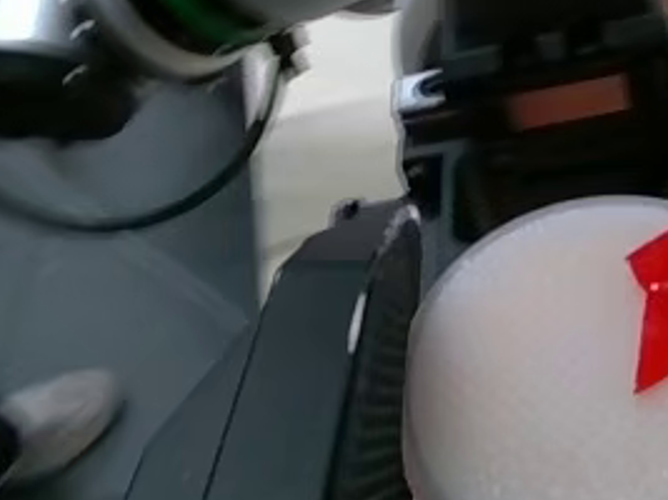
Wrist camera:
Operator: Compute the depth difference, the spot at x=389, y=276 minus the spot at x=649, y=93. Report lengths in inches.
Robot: -2 in
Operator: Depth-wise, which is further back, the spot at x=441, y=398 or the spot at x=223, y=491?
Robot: the spot at x=441, y=398
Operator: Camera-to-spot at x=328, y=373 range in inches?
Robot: 3 in
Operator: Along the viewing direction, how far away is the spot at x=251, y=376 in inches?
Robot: 3 in
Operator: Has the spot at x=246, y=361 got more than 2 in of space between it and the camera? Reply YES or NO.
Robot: YES
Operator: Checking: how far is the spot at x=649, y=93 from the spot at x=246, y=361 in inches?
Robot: 4 in
